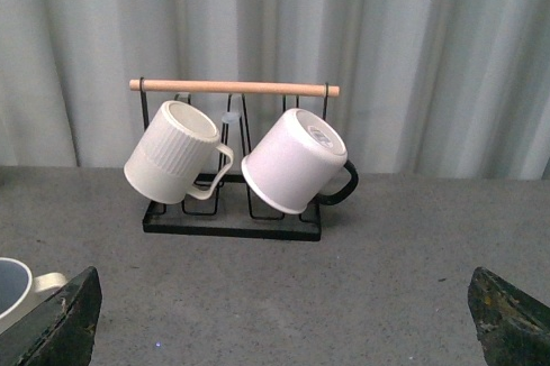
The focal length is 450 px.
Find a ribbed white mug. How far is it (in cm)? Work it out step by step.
Pixel: (182, 138)
Edges: (156, 201), (207, 116)
Span in pixels = sqrt((207 - 156)**2 + (201 - 116)**2) = 99 px
True span ~ 11.6 cm
Distance = focal length * true span / span in pixels = 450 * 11.6 / 99 = 52.7 cm
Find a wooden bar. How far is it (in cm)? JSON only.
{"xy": [152, 85], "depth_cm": 54.8}
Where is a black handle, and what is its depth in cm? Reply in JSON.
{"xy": [324, 200], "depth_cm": 53.9}
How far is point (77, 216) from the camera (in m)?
0.602
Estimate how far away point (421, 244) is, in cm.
55.0
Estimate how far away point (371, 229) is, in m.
0.578
